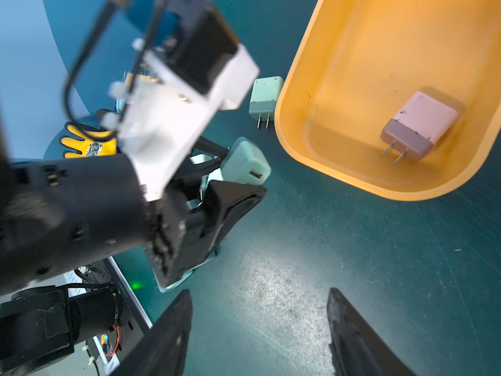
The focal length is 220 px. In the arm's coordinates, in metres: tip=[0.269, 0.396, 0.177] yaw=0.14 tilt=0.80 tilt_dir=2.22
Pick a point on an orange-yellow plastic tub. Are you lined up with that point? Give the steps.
Orange-yellow plastic tub: pixel (380, 50)
Where the gripper would land if it went straight down: (325, 264)
Gap right in the image ≈ 0.073 m
Gap up in the image ≈ 0.220 m
Image right, in the arm's axes = (cos(yaw), sin(yaw)) = (cos(0.14), sin(0.14)) = (0.990, 0.140)
Image up, in the arm's axes = (-sin(yaw), cos(yaw)) = (-0.140, 0.990)
Move = gap right * image right + gap up * image up = 0.073 * (0.990, 0.140) + 0.220 * (-0.140, 0.990) = (0.041, 0.228) m
Target = tip + move = (0.269, 0.396) + (0.041, 0.228) = (0.310, 0.624) m
Length of the move = sqrt(0.041^2 + 0.228^2) = 0.232 m
Lined up (within 0.02 m)? 0.232 >= 0.02, so no
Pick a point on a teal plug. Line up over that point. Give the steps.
Teal plug: pixel (268, 86)
Where the gripper would land if it went straight down: (325, 264)
Gap right in the image ≈ -0.053 m
Gap up in the image ≈ 0.201 m
Image right, in the arm's axes = (cos(yaw), sin(yaw)) = (cos(0.14), sin(0.14)) = (0.990, 0.140)
Image up, in the arm's axes = (-sin(yaw), cos(yaw)) = (-0.140, 0.990)
Move = gap right * image right + gap up * image up = -0.053 * (0.990, 0.140) + 0.201 * (-0.140, 0.990) = (-0.081, 0.192) m
Target = tip + move = (0.269, 0.396) + (-0.081, 0.192) = (0.188, 0.588) m
Length of the move = sqrt((-0.081)^2 + 0.192^2) = 0.208 m
Lined up before the move (within 0.02 m)? 0.208 >= 0.02, so no
